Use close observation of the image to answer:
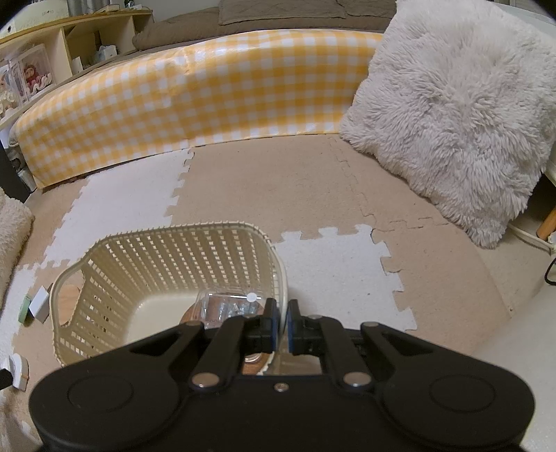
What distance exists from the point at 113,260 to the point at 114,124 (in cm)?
39.8

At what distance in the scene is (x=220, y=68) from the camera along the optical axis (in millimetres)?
374

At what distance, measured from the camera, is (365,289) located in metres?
0.27

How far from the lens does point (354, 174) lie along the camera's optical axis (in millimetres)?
409

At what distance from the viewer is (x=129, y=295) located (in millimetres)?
247

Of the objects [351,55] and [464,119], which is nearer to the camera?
[464,119]

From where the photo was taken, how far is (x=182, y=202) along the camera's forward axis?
0.39m

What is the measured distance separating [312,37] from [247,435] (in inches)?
20.23

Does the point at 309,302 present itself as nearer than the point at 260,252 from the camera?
No

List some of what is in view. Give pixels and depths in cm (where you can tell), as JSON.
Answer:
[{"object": "brown round cork-like coaster", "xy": [190, 315]}, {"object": "shaggy grey pillow", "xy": [458, 115], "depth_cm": 24.5}]

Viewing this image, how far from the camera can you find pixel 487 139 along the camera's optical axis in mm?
230

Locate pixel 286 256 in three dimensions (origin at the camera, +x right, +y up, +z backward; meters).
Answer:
(0.003, -0.017, -0.307)

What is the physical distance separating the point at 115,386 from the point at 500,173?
15.19 inches

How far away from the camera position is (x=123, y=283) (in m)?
0.23

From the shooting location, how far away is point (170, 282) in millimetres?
248

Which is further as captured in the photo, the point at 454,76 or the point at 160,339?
the point at 454,76

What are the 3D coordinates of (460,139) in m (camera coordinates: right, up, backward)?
(0.230, 0.132, -0.259)

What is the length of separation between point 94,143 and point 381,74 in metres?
0.61
